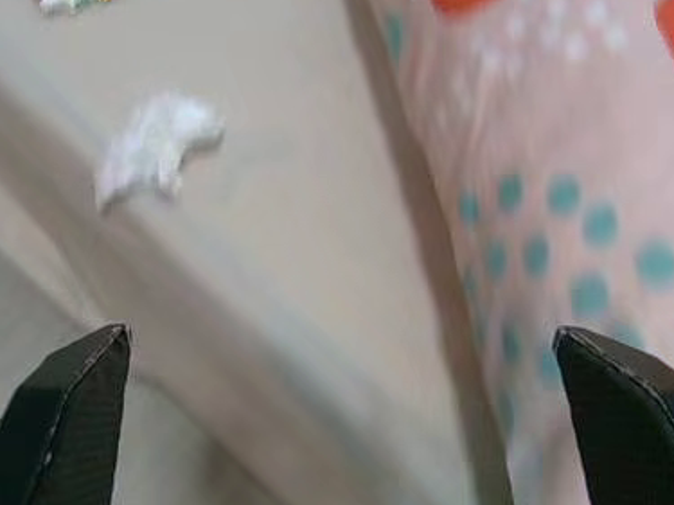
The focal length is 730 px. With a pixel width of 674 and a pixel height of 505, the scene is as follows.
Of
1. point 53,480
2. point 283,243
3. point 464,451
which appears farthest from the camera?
point 283,243

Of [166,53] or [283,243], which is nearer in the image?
[283,243]

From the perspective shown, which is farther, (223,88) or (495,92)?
(223,88)

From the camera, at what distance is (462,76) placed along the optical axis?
309 mm

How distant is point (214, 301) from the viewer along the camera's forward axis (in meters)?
0.381

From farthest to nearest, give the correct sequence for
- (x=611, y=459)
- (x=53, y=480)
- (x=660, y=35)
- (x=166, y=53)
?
1. (x=166, y=53)
2. (x=660, y=35)
3. (x=611, y=459)
4. (x=53, y=480)

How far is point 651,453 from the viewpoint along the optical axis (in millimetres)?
86

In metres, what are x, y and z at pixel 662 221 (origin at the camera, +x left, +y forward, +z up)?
(-0.102, 0.240, 0.009)

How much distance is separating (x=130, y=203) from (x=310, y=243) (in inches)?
4.00

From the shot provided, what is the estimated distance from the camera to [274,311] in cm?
37.2

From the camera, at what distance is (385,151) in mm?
423

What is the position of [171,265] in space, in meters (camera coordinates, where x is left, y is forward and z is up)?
(0.090, 0.396, -0.007)

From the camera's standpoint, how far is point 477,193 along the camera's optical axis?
0.950ft

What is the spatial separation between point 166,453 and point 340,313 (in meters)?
0.479

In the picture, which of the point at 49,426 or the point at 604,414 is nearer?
the point at 49,426

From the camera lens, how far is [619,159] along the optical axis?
0.832 feet

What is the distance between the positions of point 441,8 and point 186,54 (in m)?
0.184

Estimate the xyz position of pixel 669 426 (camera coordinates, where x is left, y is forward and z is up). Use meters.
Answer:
(-0.036, 0.084, -0.019)

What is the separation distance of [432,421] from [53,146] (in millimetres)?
272

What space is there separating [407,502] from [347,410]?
48mm

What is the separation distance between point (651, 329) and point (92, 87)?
340 millimetres

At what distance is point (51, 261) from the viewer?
574 mm

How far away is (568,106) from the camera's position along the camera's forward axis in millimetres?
270
